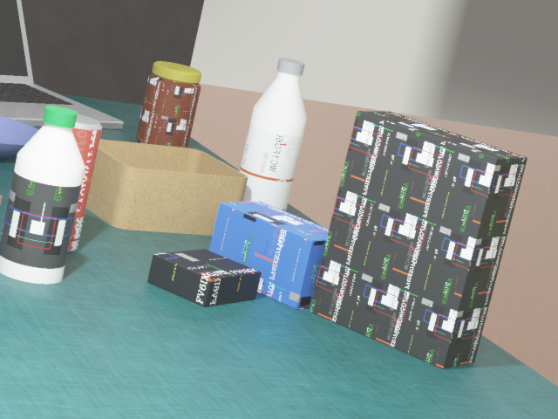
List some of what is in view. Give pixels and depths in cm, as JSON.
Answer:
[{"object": "bottle", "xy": [275, 138], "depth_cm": 198.0}]

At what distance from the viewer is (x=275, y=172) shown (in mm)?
1990

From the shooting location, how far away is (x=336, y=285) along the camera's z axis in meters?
1.71

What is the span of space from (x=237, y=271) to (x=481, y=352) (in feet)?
0.84

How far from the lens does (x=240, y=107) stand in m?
6.76

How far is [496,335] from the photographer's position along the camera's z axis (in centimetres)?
431.3

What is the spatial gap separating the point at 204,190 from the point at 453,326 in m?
0.40

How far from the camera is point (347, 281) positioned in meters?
1.71

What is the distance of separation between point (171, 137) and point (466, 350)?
30.58 inches

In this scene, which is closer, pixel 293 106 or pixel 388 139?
pixel 388 139

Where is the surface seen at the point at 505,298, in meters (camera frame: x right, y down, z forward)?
(0.610, 0.239, 4.713)

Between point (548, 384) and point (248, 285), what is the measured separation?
12.06 inches

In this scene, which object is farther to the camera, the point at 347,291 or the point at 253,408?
the point at 347,291

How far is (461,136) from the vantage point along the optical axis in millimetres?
1681

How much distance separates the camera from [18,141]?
84.33 inches

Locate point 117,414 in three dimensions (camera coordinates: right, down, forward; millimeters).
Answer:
(-123, 156, 1332)

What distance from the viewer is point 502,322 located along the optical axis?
4451mm

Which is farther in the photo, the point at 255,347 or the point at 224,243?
the point at 224,243
